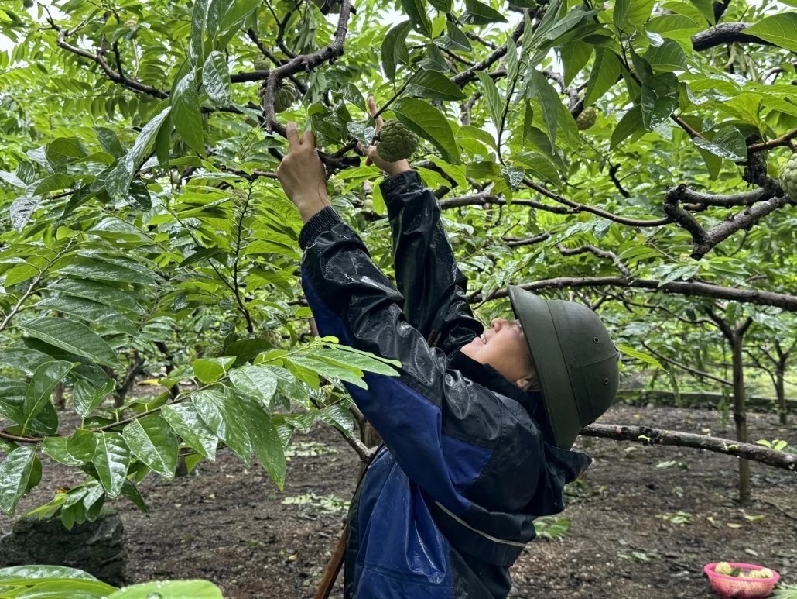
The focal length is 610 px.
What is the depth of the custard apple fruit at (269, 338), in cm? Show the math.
Endpoints: (259, 331), (281, 345)
True size ≈ 9.2 cm
Size in pixels = √((281 − 259)² + (345 − 331)²) = 26 px
Depth = focal length × true size / size in pixels = 610 × 9.2 / 26 = 215.8 cm
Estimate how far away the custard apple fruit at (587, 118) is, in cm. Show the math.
Endpoints: (586, 107), (586, 130)
True size ≈ 10.4 cm
Size in pixels = 130 − 107 = 23 px
Depth = focal length × true size / size in pixels = 610 × 10.4 / 23 = 275.8 cm
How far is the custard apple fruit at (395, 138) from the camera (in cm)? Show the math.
Endpoints: (396, 119), (396, 161)
True size ≈ 9.7 cm
Size in pixels = 161 − 119 = 42 px
Depth = focal length × true size / size in pixels = 610 × 9.7 / 42 = 140.9 cm
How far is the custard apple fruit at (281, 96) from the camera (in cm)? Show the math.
Endpoints: (257, 96), (296, 96)
True size ≈ 14.8 cm
Size in pixels = 296 − 257 = 39 px
Depth = focal length × true size / size in pixels = 610 × 14.8 / 39 = 231.5 cm
